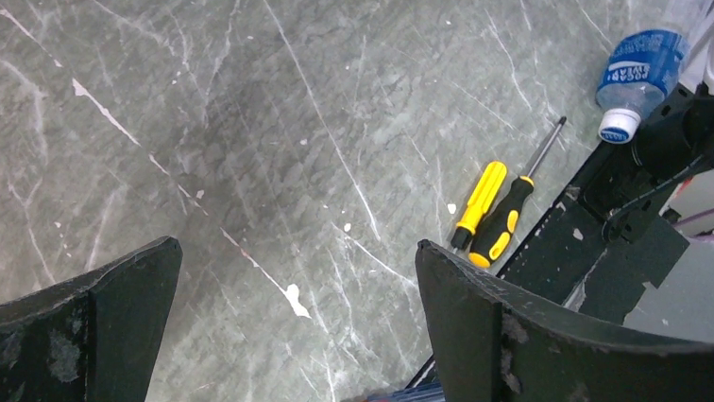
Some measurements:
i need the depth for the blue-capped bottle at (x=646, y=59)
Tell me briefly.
It's 40.2 centimetres away.
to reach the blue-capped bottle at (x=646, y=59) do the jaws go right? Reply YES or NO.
YES
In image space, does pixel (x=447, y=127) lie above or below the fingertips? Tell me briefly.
Pixel (x=447, y=127) appears above the fingertips in the photo.
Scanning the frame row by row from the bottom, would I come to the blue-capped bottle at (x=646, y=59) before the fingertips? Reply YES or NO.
NO.
